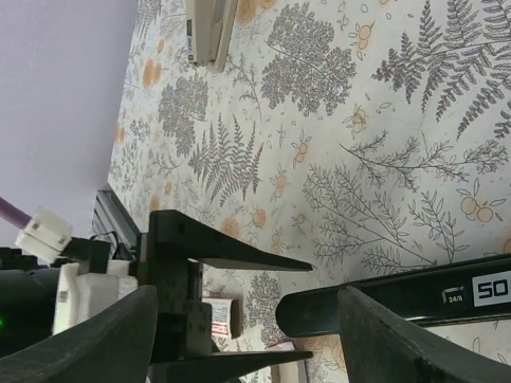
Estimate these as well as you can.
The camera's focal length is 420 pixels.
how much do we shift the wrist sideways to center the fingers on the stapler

Looks like 40mm to the left.

